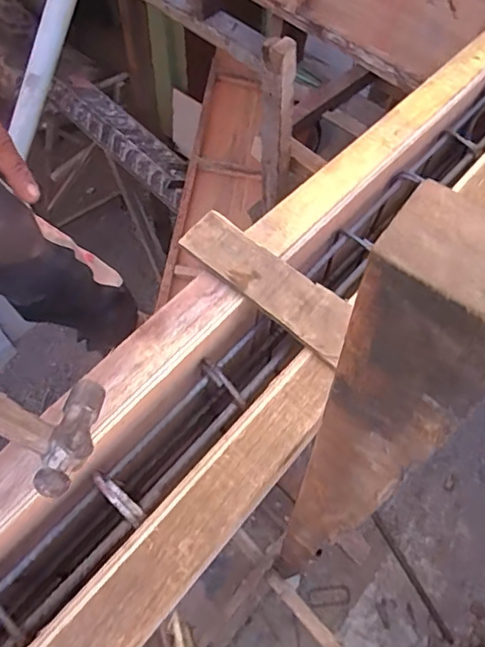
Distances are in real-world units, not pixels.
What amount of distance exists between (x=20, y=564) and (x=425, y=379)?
1.703ft

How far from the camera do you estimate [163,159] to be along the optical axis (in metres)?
2.303

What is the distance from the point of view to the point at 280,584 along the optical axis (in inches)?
72.04

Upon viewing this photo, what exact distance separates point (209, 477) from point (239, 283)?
0.228 metres

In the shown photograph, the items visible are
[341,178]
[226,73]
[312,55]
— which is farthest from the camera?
[226,73]

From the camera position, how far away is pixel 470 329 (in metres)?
0.194

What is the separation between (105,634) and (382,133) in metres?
0.723

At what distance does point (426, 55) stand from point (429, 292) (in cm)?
137.0

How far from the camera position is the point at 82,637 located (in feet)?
1.703

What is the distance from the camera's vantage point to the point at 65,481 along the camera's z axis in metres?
0.425

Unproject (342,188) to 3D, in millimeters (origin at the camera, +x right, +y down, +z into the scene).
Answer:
(149, -202, 748)

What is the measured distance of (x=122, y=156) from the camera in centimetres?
230.7

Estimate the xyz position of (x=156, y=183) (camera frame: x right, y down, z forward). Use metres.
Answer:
(-0.388, -0.644, 2.307)

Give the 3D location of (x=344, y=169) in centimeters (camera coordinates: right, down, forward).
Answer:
(15.6, -23.6, 76.0)

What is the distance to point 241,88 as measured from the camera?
2.340 meters

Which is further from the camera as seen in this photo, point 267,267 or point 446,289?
point 267,267

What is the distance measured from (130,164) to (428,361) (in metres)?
2.290

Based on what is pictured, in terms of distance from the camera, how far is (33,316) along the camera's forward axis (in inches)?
34.29

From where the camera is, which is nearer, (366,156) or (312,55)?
(366,156)

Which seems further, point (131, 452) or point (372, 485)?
point (131, 452)

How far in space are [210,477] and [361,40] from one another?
1323 mm

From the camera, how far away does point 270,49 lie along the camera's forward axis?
95.7 centimetres

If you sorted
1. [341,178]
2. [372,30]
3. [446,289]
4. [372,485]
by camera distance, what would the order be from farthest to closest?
[372,30] → [341,178] → [372,485] → [446,289]
